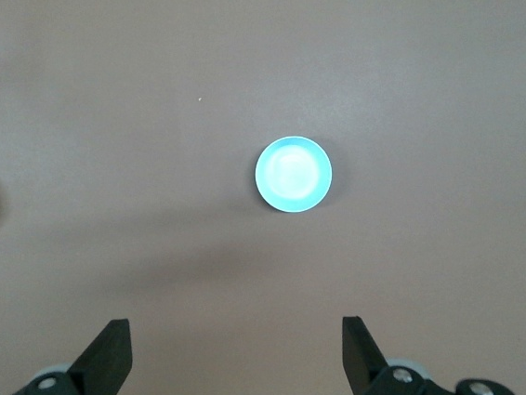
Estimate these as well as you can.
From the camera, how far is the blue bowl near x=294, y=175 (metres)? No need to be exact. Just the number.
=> 0.59
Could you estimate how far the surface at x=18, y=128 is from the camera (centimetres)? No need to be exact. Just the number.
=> 60
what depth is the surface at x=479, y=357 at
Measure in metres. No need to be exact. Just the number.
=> 0.64
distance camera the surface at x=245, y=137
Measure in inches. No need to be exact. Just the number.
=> 24
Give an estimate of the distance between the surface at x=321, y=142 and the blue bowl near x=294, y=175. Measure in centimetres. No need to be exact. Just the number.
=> 7
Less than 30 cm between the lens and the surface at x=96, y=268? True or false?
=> false
